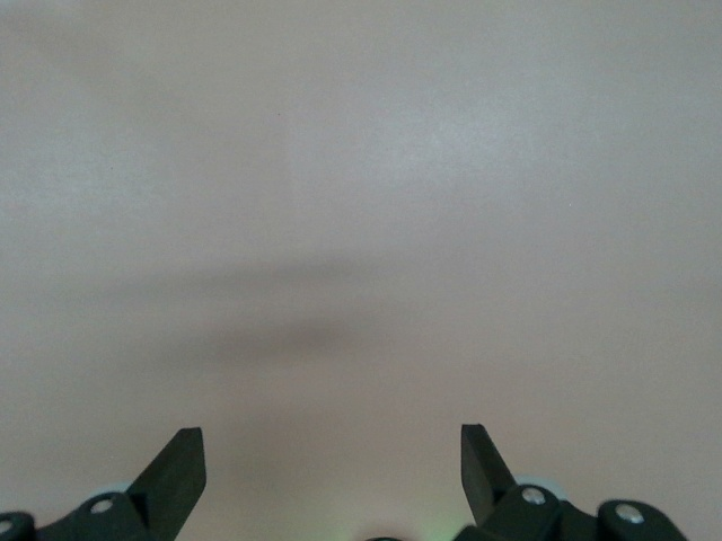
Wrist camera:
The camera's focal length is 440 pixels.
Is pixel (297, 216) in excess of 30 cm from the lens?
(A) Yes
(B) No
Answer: A
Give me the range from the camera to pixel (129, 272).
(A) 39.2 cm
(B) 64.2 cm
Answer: B
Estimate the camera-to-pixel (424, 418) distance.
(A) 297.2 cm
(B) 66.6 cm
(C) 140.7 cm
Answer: B
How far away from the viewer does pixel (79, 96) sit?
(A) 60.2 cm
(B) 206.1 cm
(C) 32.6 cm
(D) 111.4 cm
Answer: A
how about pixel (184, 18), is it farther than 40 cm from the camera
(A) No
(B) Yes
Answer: B
